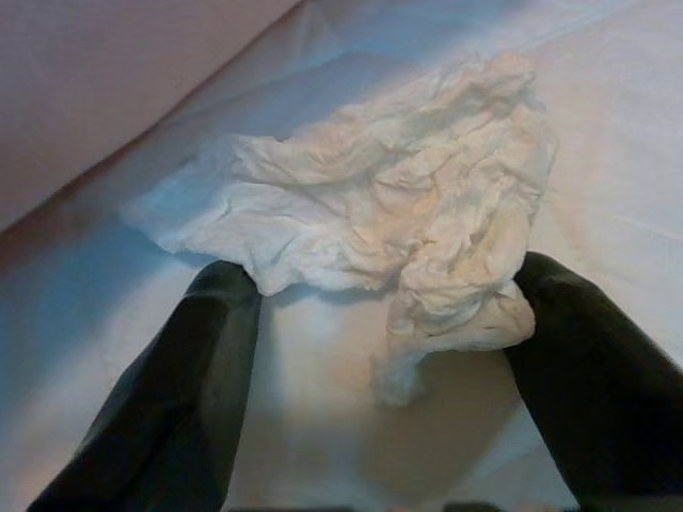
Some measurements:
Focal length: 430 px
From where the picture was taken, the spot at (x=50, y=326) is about 3.9 in away.
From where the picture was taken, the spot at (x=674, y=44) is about 5.2 in away.
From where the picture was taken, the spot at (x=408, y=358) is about 3.3 in away.
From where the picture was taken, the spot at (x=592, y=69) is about 5.0 in away.
